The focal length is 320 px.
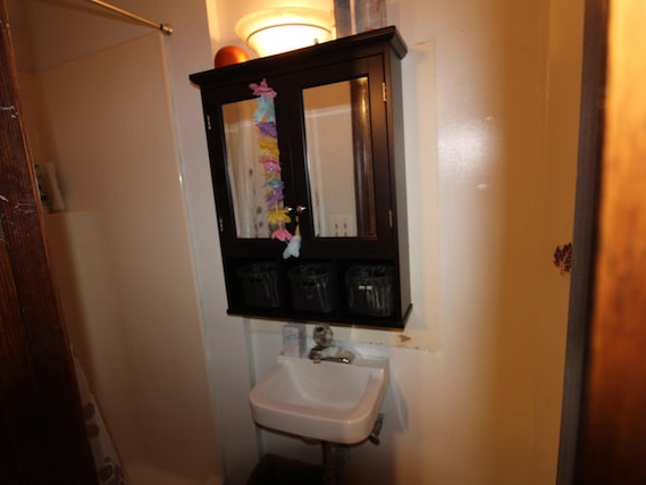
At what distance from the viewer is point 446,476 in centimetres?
117

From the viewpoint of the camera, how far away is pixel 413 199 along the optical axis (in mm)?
1050

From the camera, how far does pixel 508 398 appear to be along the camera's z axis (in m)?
1.04

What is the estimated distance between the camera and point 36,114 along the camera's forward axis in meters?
1.56

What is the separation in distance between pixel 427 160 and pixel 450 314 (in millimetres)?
498

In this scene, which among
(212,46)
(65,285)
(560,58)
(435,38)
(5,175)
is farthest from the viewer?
(65,285)

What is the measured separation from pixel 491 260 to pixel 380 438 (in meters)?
0.79

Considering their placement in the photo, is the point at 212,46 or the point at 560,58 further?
the point at 212,46

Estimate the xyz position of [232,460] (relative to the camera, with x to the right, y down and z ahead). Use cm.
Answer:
(-41, 98, 145)

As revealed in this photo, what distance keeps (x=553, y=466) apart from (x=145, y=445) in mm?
1797

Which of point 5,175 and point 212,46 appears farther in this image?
point 212,46

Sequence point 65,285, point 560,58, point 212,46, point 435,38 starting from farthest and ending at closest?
point 65,285
point 212,46
point 435,38
point 560,58

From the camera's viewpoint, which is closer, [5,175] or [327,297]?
[5,175]

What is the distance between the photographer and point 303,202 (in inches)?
39.1

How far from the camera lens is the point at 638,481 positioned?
0.30 m

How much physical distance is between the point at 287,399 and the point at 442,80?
46.0 inches

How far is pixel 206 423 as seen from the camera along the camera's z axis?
4.83 feet

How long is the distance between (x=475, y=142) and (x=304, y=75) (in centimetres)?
53

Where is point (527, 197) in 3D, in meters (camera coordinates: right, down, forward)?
(0.58, -0.13, 0.93)

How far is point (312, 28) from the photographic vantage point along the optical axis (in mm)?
951

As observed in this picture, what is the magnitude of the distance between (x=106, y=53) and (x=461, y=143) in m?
1.46

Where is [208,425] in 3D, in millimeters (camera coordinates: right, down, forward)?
(-528, 838, 1469)

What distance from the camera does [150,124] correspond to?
51.3 inches
